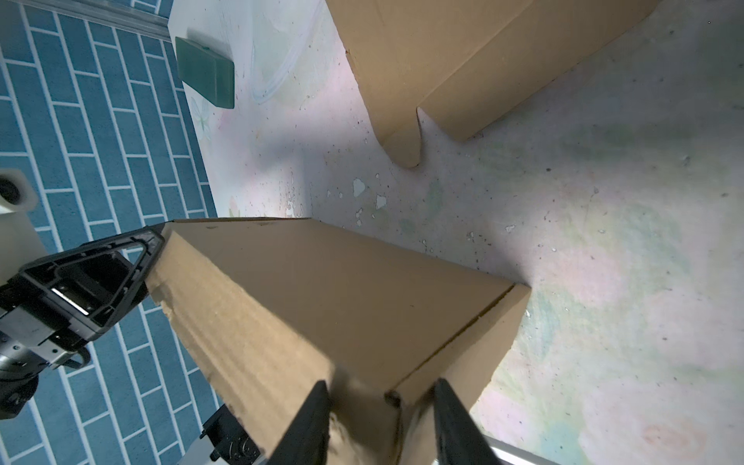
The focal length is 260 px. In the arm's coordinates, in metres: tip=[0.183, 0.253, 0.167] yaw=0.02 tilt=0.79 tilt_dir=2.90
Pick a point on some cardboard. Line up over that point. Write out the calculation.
Cardboard: pixel (455, 59)
Spot straight below the gripper: (375, 393)
Error right in the picture: about -0.059 m (as if seen from straight overhead; perspective puts the point's pixel right of the landing spot)
Error up in the picture: about 0.144 m
Picture right, in the arm's axes = (cos(yaw), sin(yaw)) = (cos(0.02), sin(0.02)) = (1.000, 0.020)
Picture up, in the arm's axes = (-sin(yaw), cos(yaw)) = (-0.020, 1.000)
Move = error right * picture right + error up * picture up = -0.059 * (1.000, 0.020) + 0.144 * (-0.020, 1.000) = (-0.062, 0.143) m
Target = tip + move = (0.183, 0.253) + (-0.062, 0.143) = (0.121, 0.396) m
Length of the move = sqrt((-0.062)^2 + 0.143^2) = 0.156 m
Lined up to begin with (within 0.02 m)? 0.156 >= 0.02, so no
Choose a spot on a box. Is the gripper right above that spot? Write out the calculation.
Box: pixel (295, 302)
Spot straight below the gripper: (375, 393)
Error right in the picture: about -0.051 m
Error up in the picture: about 0.015 m
Picture right, in the arm's axes = (cos(yaw), sin(yaw)) = (cos(0.02), sin(0.02)) = (1.000, 0.020)
Picture up, in the arm's axes = (-sin(yaw), cos(yaw)) = (-0.020, 1.000)
Move = error right * picture right + error up * picture up = -0.051 * (1.000, 0.020) + 0.015 * (-0.020, 1.000) = (-0.051, 0.014) m
Target = tip + move = (0.183, 0.253) + (-0.051, 0.014) = (0.132, 0.267) m
Length of the move = sqrt((-0.051)^2 + 0.014^2) = 0.053 m
Lined up (within 0.02 m)? 0.053 >= 0.02, so no
